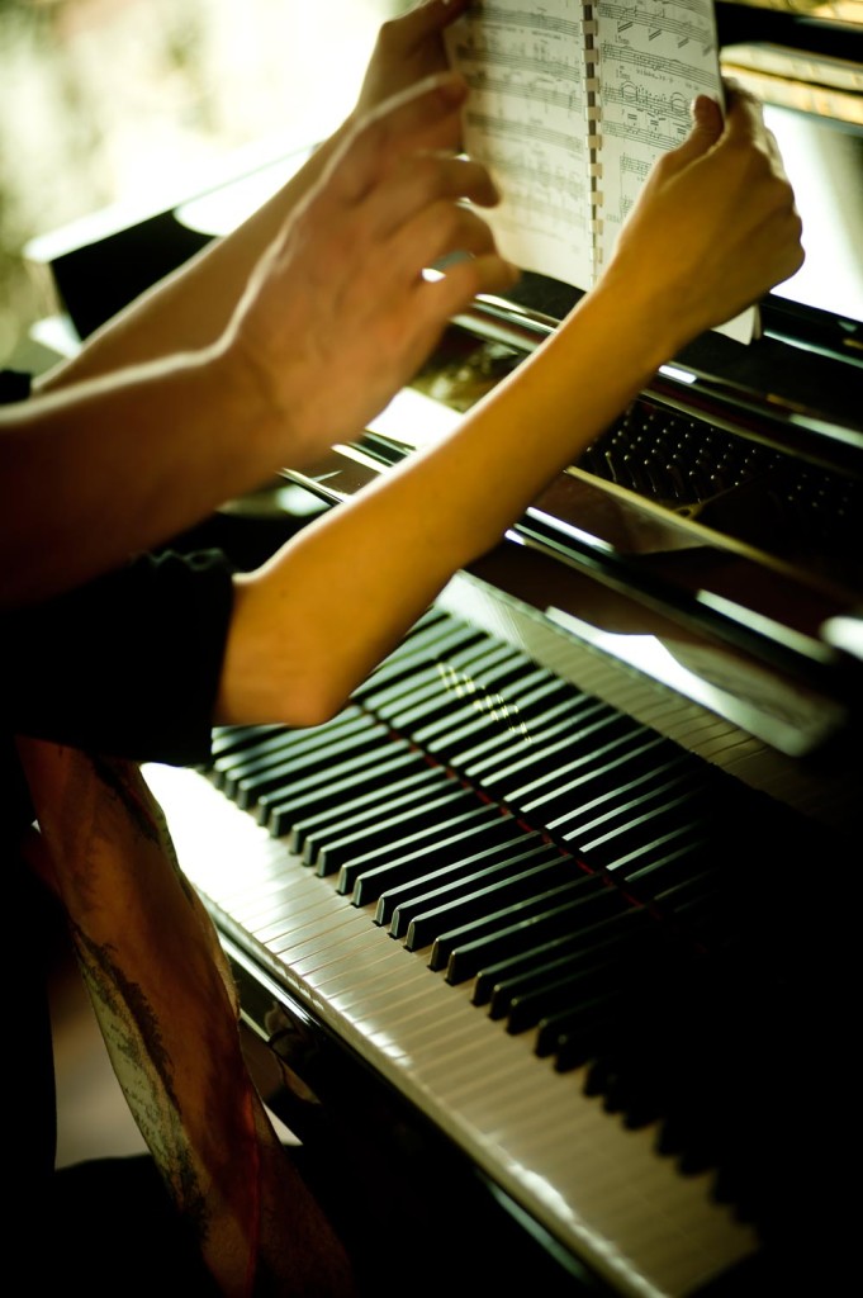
Query: How far away does the surface at (454, 658) sit from the point where this was shot in mm? Digits only.
Result: 962
Query: How far away does the surface at (607, 846) sit from the point where this was shot in mm? Digits only.
Result: 819
Query: How far away does the black piano key at (525, 925) sit from the point where this was shot in mm? Digits only.
Result: 809
Query: How far away does the surface at (707, 80) sit from the point where this was shot in mm? Digits only.
Result: 727
Query: How far away does the surface at (777, 938) sit from the point where this was shot in mm? Digits only.
Result: 747
